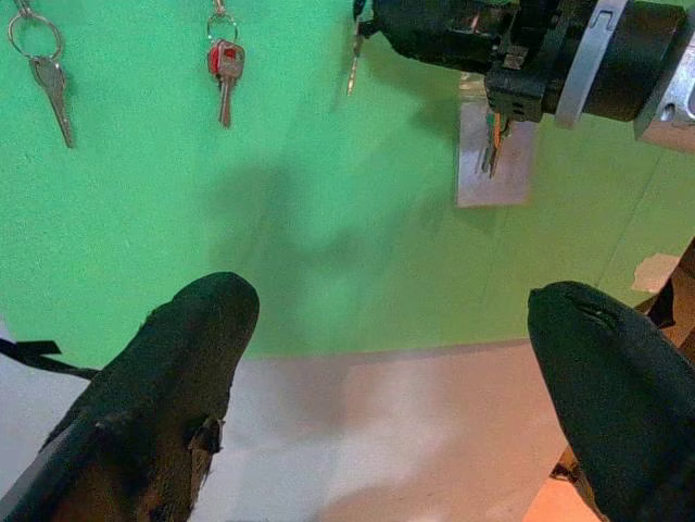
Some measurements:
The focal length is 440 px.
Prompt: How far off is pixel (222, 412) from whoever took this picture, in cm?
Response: roughly 8.5 centimetres

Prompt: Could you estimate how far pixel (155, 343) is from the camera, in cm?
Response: roughly 7.1 centimetres

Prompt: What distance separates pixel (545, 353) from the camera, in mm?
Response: roughly 93 millimetres

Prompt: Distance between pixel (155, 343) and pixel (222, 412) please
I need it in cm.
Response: roughly 2.2 centimetres

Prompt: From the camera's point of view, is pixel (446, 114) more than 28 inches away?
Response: no

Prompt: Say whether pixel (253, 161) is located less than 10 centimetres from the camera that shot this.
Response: no

